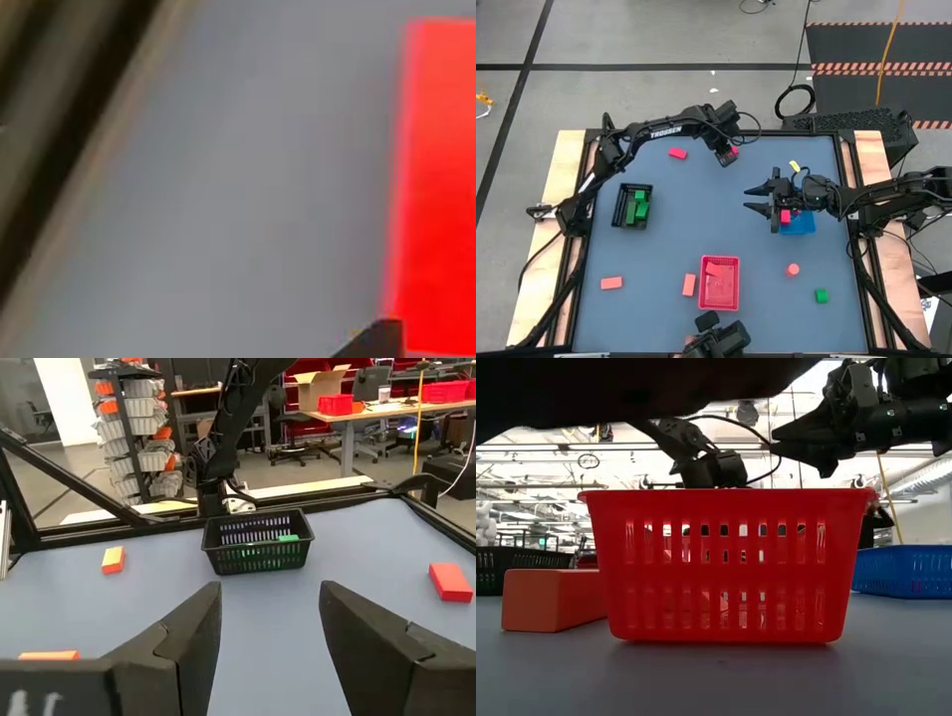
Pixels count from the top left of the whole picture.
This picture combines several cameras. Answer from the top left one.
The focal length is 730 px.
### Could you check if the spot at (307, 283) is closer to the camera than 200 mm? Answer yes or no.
yes

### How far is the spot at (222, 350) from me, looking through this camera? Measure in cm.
15 cm

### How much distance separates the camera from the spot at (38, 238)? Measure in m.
0.15 m

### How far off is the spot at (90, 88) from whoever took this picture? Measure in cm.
15 cm

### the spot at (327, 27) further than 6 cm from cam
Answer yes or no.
yes

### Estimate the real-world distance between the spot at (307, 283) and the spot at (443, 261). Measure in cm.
3 cm

